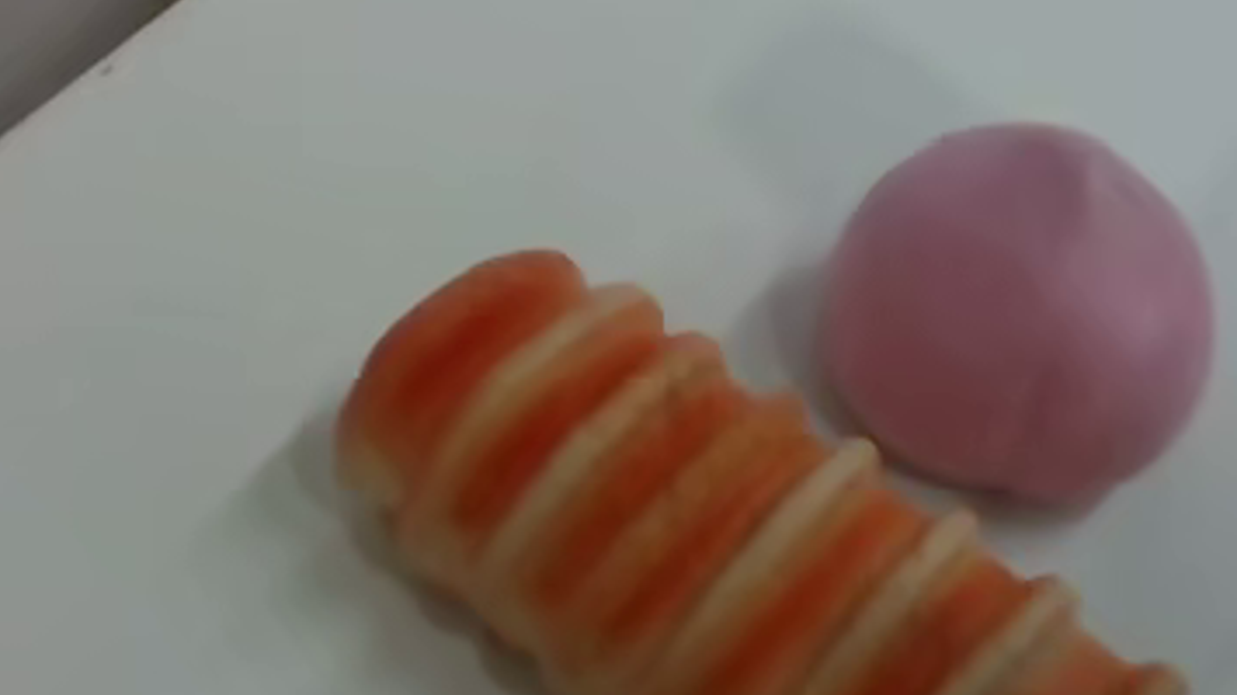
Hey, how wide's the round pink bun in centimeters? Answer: Probably around 6.4 centimeters.
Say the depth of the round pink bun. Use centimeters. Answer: Depth: 33.7 centimeters.
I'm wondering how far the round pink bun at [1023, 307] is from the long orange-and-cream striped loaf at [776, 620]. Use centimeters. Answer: approx 7.5 centimeters
